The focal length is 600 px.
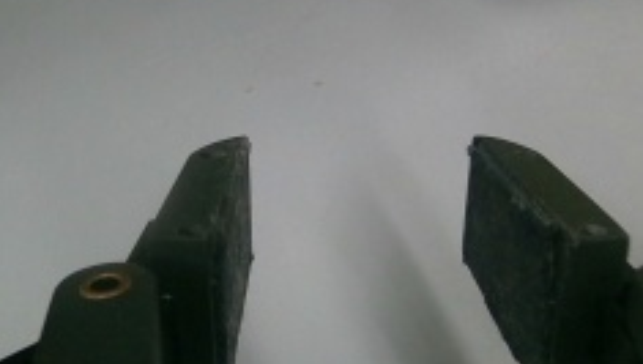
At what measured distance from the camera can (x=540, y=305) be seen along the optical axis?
7.5cm

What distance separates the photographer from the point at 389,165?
0.527 ft

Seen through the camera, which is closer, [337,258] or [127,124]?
[337,258]

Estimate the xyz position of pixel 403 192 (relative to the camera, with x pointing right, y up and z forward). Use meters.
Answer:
(0.021, -0.003, 0.156)

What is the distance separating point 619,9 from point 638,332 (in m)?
0.138

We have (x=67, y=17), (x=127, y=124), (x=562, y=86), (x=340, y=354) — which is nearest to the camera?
(x=340, y=354)

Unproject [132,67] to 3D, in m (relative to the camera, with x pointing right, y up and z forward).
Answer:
(-0.063, 0.039, 0.197)

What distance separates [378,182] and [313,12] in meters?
0.069

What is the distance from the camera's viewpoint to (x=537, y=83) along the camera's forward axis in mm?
165

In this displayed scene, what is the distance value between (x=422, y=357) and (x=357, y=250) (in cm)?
3.0

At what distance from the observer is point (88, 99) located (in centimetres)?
19.4

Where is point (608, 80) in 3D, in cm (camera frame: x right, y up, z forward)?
(7.8, 2.8, 16.1)

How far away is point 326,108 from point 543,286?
0.355ft

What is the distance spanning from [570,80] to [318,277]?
8.8 centimetres

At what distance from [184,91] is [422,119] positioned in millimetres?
75

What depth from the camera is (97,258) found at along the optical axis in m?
0.163

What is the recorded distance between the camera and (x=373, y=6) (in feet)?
0.627

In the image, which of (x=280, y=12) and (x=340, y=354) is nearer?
(x=340, y=354)

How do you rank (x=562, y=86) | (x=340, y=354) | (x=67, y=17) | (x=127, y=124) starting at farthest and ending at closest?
(x=67, y=17) > (x=127, y=124) > (x=562, y=86) > (x=340, y=354)

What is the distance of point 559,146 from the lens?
0.154 metres

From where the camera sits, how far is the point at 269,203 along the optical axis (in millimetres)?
161

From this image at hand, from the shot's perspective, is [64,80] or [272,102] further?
[64,80]

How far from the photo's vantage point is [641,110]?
15.5 centimetres
